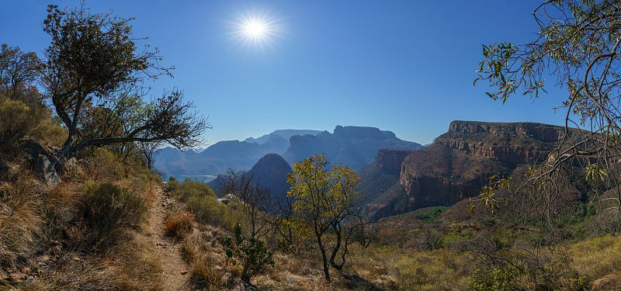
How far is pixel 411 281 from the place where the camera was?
852 cm

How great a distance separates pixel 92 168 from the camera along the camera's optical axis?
7.29 meters

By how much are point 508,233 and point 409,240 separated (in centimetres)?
934

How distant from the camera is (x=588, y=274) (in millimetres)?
5988

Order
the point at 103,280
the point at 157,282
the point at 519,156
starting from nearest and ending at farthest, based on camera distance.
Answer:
the point at 103,280, the point at 157,282, the point at 519,156

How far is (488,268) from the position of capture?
278 inches

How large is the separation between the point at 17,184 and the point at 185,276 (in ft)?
11.5

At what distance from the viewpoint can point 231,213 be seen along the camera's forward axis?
13102 millimetres

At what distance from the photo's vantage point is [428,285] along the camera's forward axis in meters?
7.89

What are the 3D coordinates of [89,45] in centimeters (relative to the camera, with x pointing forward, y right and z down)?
(624, -599, -272)

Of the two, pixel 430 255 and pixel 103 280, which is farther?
pixel 430 255

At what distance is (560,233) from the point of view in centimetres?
428

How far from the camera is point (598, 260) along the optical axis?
22.3 feet

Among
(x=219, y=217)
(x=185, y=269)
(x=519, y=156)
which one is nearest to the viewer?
(x=185, y=269)

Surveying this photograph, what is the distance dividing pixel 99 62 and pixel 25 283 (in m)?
5.89

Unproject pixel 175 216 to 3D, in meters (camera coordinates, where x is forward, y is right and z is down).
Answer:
(7.62, -4.46, 2.37)

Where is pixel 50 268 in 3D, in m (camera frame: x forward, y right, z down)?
(3.28, -3.71, 1.75)

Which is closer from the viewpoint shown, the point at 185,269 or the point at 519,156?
the point at 185,269

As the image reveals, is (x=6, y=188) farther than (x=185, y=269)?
No

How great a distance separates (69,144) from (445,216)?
6264 centimetres

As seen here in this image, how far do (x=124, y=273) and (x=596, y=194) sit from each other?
6832 mm

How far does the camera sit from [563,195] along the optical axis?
12.1ft

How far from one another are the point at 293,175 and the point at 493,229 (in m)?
27.3
